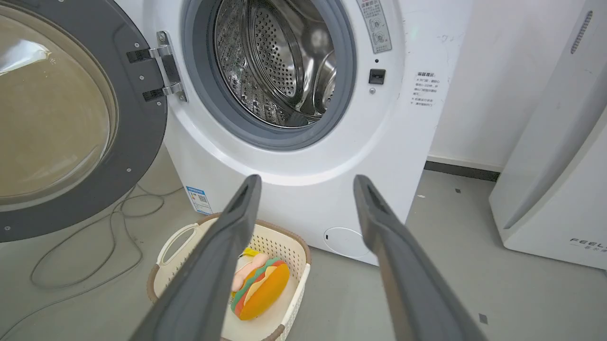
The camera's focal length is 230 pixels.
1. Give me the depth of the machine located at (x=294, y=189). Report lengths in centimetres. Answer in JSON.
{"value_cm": 52.3}
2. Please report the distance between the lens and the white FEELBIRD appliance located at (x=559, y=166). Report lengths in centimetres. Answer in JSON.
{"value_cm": 47.7}
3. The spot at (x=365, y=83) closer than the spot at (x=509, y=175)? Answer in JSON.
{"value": true}
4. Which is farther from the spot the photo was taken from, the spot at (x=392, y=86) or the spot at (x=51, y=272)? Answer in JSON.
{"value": "spot at (x=51, y=272)"}
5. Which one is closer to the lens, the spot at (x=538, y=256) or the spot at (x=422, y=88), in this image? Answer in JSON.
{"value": "spot at (x=422, y=88)"}
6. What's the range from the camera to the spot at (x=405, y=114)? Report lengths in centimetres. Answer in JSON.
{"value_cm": 34.7}
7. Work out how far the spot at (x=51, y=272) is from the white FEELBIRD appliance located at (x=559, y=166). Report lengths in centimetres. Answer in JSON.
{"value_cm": 131.4}
